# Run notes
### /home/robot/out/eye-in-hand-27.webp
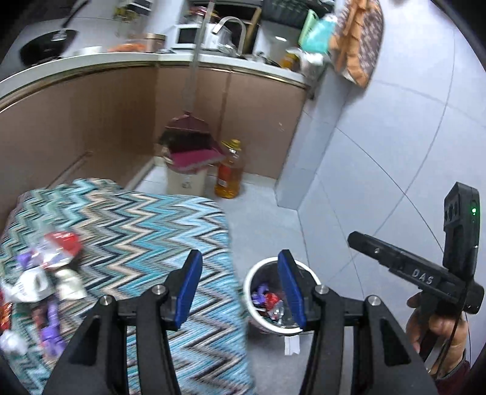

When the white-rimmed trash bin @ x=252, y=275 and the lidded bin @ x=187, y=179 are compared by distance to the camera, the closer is the white-rimmed trash bin.
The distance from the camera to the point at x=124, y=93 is 0.635 meters.
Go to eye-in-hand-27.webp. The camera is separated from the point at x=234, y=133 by 1.085 meters.
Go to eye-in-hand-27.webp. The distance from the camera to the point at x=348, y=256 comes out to 0.588 meters.
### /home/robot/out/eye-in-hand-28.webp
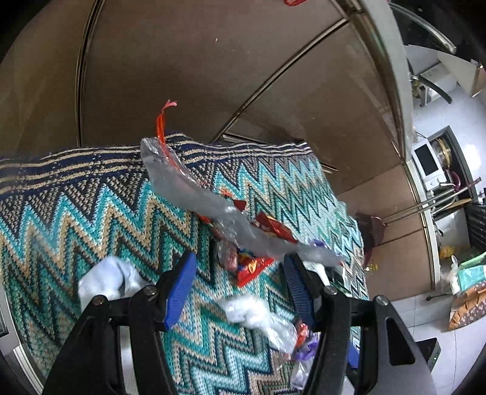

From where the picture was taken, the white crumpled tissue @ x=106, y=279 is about 0.082 meters away.
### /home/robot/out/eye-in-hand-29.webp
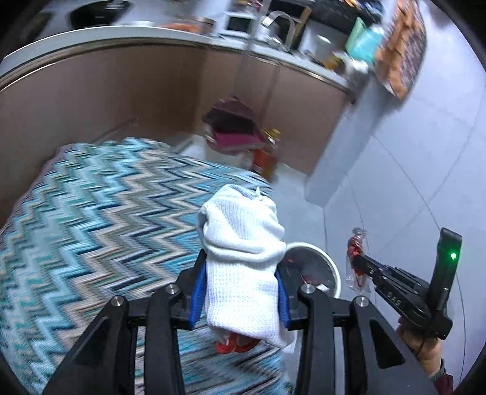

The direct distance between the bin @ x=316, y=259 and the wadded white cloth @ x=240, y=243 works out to 0.587 meters.
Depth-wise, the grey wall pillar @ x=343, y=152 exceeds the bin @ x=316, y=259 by 0.311 meters.
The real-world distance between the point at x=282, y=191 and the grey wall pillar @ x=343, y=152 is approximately 0.470 meters.
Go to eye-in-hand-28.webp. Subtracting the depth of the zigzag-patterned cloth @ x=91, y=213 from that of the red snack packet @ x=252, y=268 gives 0.077 meters.
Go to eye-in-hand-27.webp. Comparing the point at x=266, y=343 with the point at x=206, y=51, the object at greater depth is the point at x=206, y=51.
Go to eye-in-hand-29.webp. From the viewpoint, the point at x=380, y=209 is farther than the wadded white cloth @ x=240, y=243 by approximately 0.495 meters.
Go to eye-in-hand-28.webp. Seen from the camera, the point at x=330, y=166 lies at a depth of 0.654 meters.
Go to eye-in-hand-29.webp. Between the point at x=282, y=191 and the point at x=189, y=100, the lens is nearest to the point at x=189, y=100.
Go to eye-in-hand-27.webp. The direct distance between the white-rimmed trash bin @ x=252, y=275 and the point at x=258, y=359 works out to 0.363 meters.
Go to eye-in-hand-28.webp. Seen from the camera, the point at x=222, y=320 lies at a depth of 0.167 meters.
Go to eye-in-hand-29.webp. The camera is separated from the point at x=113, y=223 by 0.249 meters.
